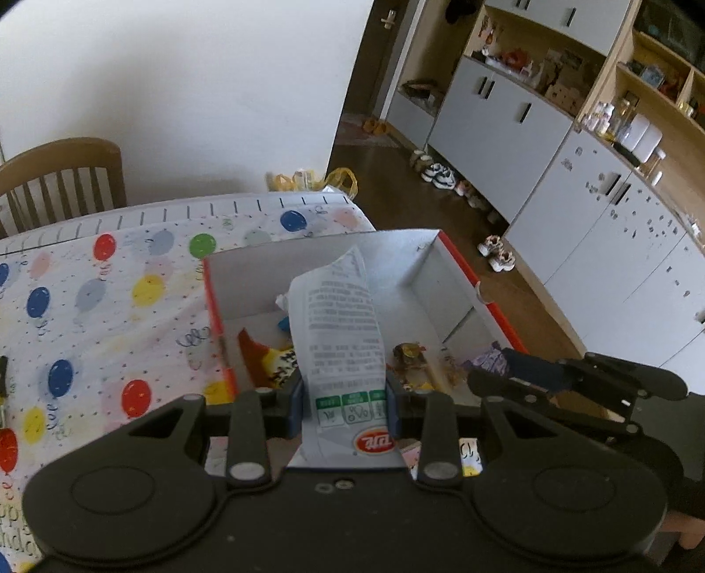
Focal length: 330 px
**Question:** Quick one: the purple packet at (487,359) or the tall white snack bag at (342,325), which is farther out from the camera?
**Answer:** It would be the purple packet.

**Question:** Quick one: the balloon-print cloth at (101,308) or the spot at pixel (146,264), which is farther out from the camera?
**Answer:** It would be the spot at pixel (146,264).

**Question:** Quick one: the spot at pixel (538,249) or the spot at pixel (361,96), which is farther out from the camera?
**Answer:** It would be the spot at pixel (361,96).

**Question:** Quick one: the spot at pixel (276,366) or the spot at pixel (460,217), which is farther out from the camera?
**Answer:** It would be the spot at pixel (460,217).

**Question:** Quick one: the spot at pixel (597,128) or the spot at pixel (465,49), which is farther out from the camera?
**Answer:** It would be the spot at pixel (465,49).

